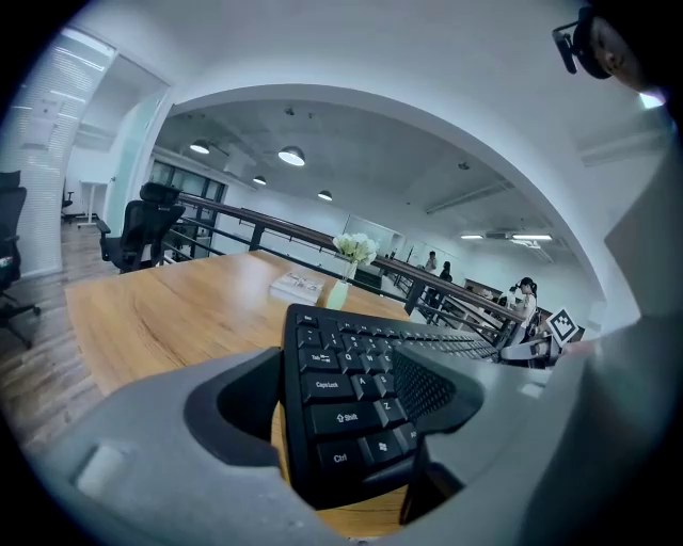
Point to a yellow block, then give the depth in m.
I don't see any yellow block in this image.
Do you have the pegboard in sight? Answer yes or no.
no
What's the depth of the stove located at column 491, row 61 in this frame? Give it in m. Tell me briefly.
I don't see the stove anywhere in the frame.
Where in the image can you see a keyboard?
column 347, row 374
